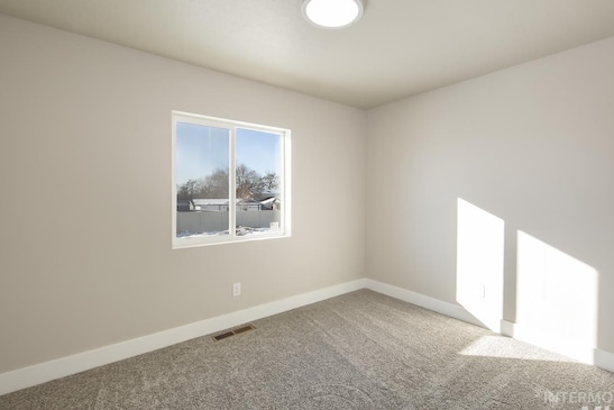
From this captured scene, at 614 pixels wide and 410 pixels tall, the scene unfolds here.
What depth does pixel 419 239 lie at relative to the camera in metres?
3.66

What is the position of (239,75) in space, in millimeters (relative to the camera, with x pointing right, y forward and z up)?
(-661, 3156, 1274)

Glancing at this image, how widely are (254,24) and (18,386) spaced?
116 inches

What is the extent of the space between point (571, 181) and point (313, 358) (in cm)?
254

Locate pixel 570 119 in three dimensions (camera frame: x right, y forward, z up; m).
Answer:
(2.14, 2.49, 0.69)

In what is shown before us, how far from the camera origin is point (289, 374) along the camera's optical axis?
2.25 meters

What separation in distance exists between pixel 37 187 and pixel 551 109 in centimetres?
401

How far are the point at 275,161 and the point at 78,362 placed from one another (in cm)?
251

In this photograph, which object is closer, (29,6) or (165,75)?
(29,6)

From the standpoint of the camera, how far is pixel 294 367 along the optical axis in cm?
233

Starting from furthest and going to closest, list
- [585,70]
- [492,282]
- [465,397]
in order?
1. [492,282]
2. [585,70]
3. [465,397]

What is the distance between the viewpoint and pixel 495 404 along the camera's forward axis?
187 centimetres

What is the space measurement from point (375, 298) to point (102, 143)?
3284 mm

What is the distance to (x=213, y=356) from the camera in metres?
2.52

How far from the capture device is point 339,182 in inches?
161

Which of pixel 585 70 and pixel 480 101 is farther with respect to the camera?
pixel 480 101

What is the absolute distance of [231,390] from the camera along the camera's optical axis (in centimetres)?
207

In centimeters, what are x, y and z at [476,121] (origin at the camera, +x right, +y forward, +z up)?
(170, 311, 83)

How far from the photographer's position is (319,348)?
263 cm

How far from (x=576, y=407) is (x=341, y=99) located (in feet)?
11.4

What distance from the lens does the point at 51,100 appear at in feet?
7.46

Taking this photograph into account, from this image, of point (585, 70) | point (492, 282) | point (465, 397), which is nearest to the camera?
point (465, 397)

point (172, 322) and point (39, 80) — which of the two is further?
point (172, 322)
